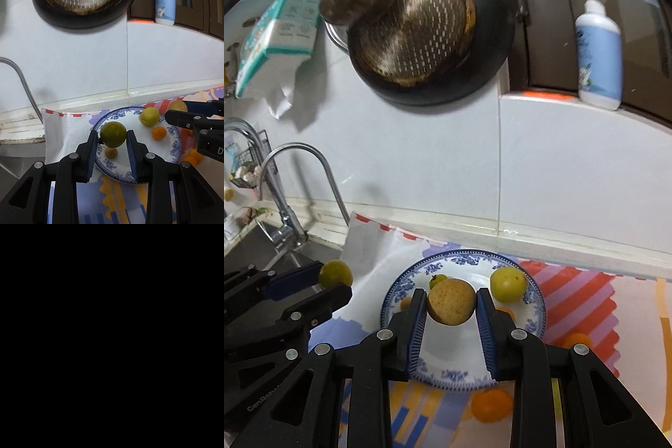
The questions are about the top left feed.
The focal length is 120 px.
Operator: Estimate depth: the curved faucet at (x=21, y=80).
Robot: 16.4 centimetres
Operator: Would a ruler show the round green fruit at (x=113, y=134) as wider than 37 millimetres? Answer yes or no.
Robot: no
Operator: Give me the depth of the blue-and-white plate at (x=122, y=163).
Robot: 22.4 centimetres
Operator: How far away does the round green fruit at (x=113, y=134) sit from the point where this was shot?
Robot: 11.1 centimetres
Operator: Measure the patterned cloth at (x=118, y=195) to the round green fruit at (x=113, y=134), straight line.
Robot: 15.1 centimetres
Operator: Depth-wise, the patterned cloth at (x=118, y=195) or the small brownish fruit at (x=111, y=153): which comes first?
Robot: the patterned cloth
